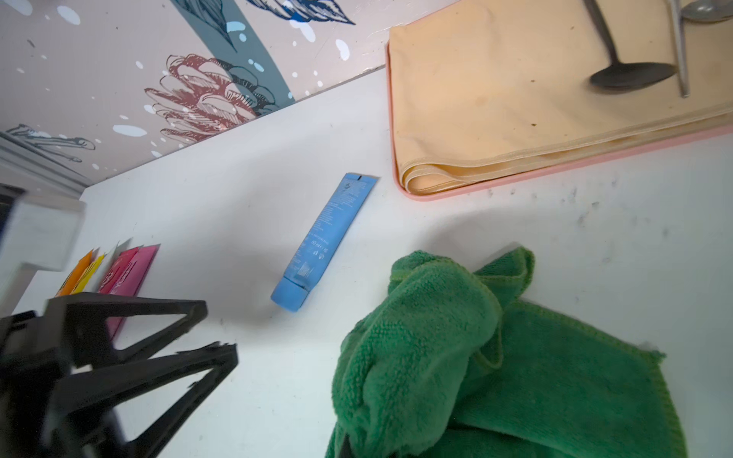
- Who's farther from the camera here, the point at <589, 258> or the point at <68, 123>?
- The point at <68, 123>.
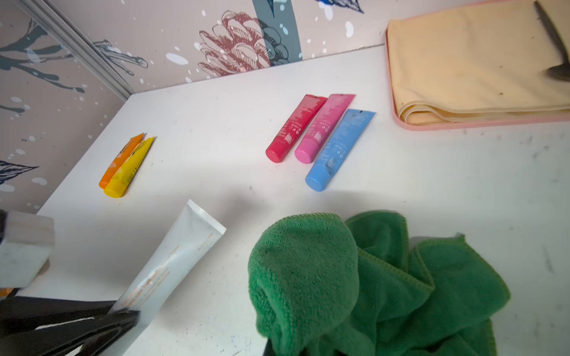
- Who's farther from the camera here, the point at <431, 238> or the point at <289, 129>?
- The point at <289, 129>.
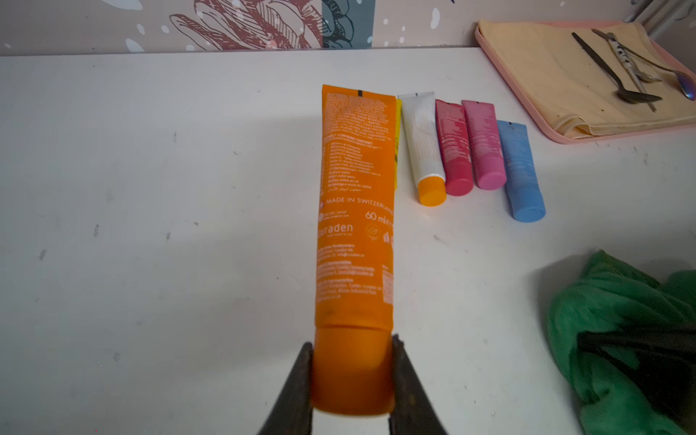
- Who's farther from the camera here, the point at <626, 239> or the orange toothpaste tube at <355, 211>?
- The point at <626, 239>.
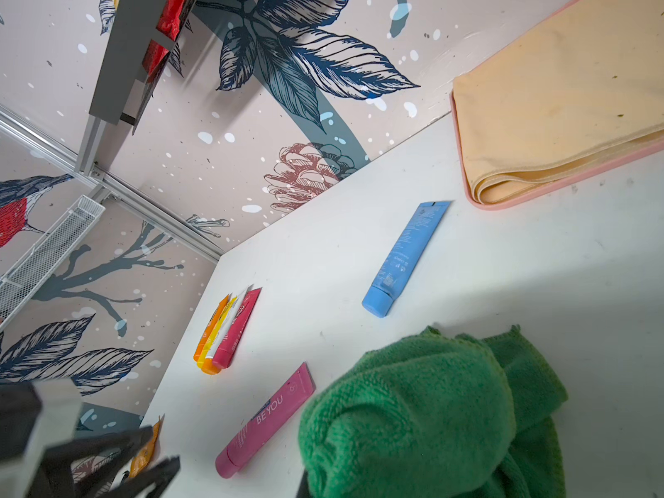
- Who's farther from the camera here, the blue plastic tube at <401, 258> or the point at <251, 62>?
- The point at <251, 62>.
